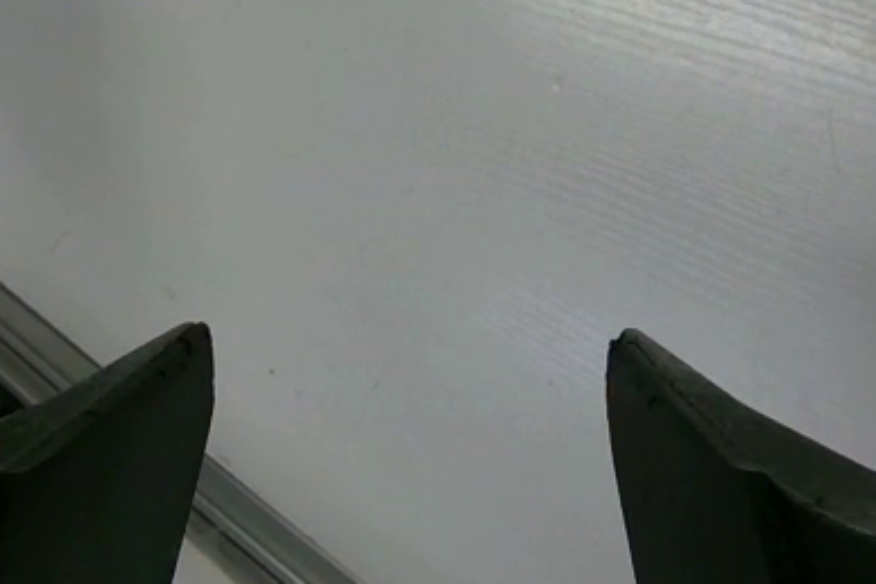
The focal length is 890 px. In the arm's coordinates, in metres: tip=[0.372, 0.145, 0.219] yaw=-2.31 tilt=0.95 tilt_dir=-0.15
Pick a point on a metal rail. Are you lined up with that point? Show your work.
Metal rail: at (311, 564)
Spot straight below the gripper: (785, 231)
Error right in the image: about -0.248 m
Error up in the image: about -0.206 m
Image right, in the arm's axes = (cos(yaw), sin(yaw)) = (cos(-2.31), sin(-2.31)) = (-0.674, -0.739)
Image up, in the arm's axes = (-sin(yaw), cos(yaw)) = (0.739, -0.674)
Move = error right * image right + error up * image up = -0.248 * (-0.674, -0.739) + (-0.206) * (0.739, -0.674) = (0.015, 0.322) m
Goal = tip + move = (0.372, 0.145) + (0.015, 0.322) = (0.387, 0.467) m
Distance to move = sqrt(0.015^2 + 0.322^2) = 0.322 m
Lined up (within 0.02 m)? 0.322 >= 0.02, so no
